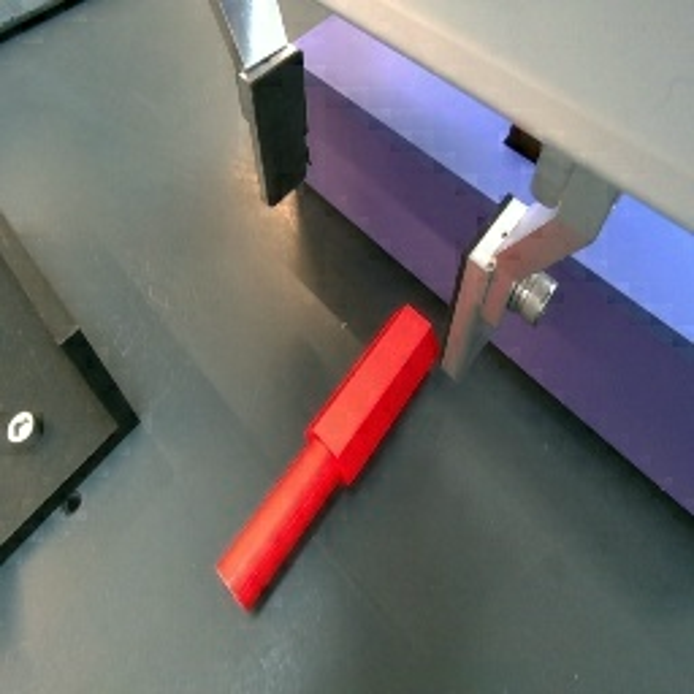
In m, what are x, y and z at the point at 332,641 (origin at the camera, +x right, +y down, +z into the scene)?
(-0.002, 0.071, 0.135)

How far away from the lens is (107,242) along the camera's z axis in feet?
0.691

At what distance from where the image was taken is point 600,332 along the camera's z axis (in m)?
0.138

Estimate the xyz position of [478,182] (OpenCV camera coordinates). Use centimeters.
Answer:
(4.9, -4.3, 14.7)

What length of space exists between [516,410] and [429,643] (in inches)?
2.97

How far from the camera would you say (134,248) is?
0.209m

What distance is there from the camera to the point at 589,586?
0.141m

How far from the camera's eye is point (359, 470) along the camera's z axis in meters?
0.148

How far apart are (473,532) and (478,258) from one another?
3.06 inches

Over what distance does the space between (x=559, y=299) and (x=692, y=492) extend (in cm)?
6.5

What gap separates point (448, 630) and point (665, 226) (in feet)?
0.400

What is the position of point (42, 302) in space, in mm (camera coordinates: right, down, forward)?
(-94, -11, 133)

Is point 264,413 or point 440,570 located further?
point 264,413

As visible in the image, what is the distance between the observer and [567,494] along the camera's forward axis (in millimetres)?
154

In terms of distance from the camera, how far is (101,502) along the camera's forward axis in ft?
0.508

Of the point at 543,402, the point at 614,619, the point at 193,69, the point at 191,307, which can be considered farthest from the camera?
the point at 193,69

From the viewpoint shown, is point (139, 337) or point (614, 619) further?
point (139, 337)

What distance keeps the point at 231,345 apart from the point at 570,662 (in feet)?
0.493

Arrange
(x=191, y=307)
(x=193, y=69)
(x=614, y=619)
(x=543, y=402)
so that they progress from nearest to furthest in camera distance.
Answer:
(x=614, y=619) → (x=543, y=402) → (x=191, y=307) → (x=193, y=69)

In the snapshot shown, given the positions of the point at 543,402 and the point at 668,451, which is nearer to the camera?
the point at 668,451

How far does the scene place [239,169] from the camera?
23.3cm

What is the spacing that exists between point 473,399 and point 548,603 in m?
0.060

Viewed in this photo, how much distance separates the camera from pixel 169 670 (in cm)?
13.2
